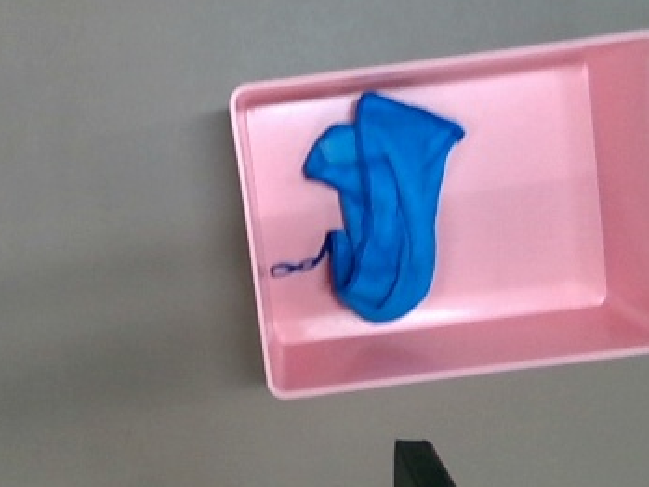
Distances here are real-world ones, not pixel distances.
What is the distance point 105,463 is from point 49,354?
0.379 feet

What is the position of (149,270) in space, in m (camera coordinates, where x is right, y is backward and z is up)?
(-0.157, -0.636, -0.024)

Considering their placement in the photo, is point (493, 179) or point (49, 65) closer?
point (49, 65)

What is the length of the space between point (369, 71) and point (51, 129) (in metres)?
0.282

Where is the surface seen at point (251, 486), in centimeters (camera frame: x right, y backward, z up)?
(-6.9, -67.9, -22.4)

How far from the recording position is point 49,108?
1.976ft

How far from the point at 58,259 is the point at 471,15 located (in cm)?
42.1

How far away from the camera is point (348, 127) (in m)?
0.620

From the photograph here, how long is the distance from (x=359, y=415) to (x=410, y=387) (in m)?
0.052

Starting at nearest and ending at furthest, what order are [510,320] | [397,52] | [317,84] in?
[317,84] < [397,52] < [510,320]

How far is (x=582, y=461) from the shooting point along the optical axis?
70.6 cm

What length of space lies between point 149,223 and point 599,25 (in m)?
0.427

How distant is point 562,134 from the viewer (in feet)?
2.137

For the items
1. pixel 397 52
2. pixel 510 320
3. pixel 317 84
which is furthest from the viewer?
pixel 510 320

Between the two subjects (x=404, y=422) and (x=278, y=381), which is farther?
(x=404, y=422)

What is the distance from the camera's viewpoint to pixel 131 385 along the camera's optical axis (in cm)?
65.1

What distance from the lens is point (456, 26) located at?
629 millimetres

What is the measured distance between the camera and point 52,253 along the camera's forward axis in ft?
2.046

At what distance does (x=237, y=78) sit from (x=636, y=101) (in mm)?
320

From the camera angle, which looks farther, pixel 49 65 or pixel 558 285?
pixel 558 285

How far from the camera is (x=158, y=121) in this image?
0.615 metres

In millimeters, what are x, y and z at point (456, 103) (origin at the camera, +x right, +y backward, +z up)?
(113, -638, 123)

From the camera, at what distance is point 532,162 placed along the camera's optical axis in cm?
65.3
